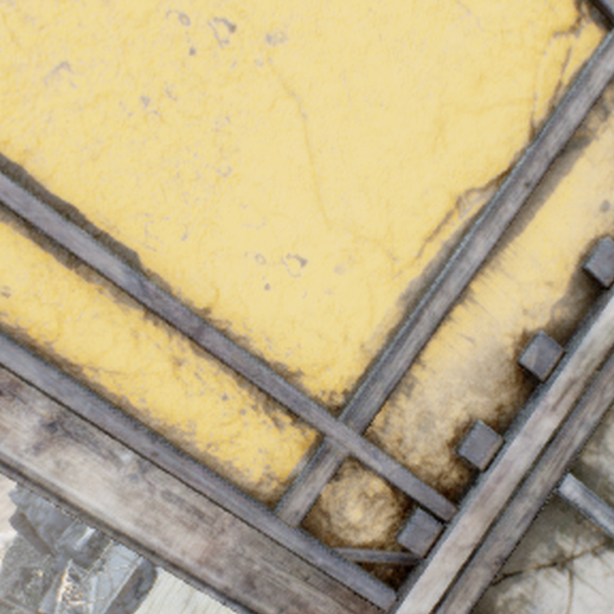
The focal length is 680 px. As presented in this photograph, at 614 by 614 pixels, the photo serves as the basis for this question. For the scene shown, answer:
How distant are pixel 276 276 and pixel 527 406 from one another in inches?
41.2

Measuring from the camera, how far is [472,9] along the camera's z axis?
246 cm

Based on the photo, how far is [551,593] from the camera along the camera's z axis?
2438 mm

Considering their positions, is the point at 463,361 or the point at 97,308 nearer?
the point at 97,308

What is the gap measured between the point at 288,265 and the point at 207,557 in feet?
3.28

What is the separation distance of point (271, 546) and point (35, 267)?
1.15 meters

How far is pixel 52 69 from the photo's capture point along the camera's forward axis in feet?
7.01

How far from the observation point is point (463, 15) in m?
2.45

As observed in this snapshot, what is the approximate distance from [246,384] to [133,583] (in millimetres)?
21506

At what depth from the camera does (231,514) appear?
220cm

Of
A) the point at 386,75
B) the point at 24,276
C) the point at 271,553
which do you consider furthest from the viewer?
the point at 386,75

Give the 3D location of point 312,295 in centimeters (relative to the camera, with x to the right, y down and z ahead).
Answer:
(2, -2, 229)

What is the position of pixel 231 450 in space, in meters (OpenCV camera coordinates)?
(-0.25, 0.48, 2.21)

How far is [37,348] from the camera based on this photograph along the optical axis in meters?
2.09

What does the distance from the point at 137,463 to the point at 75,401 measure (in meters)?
0.27

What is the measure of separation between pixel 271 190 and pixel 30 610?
22.4 meters

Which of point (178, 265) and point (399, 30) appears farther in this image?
point (399, 30)

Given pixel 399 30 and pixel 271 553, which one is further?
pixel 399 30

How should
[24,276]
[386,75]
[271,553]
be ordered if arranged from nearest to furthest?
1. [24,276]
2. [271,553]
3. [386,75]

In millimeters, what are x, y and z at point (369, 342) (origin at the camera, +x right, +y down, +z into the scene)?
(218, 133, 2335)

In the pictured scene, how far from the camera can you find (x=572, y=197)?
254 cm

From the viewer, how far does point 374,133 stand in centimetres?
237

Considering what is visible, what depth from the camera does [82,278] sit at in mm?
2126
